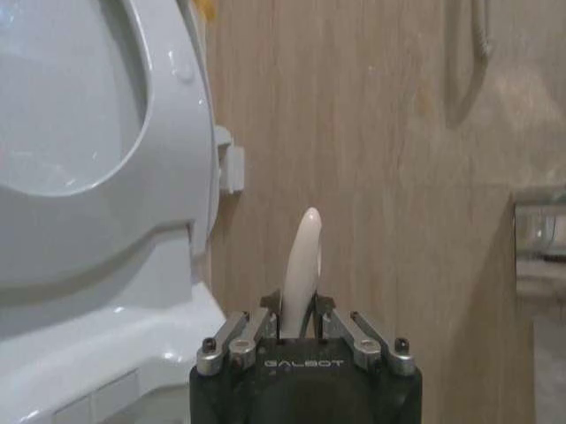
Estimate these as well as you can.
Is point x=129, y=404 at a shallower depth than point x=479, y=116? Yes
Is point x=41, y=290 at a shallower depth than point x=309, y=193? Yes
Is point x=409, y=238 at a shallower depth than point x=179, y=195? No
